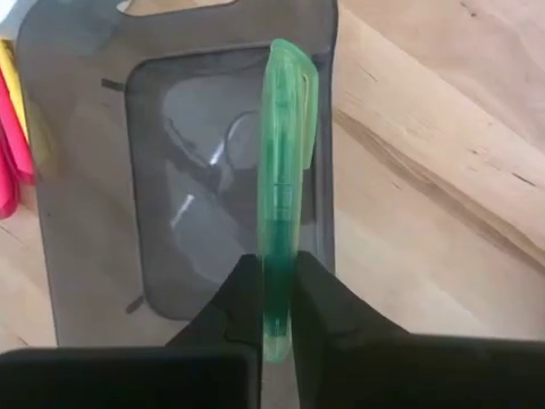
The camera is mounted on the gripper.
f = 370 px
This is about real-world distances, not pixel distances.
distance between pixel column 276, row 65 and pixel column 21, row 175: 22.7 cm
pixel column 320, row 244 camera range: 23.6 cm
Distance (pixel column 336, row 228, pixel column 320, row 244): 1.4 cm
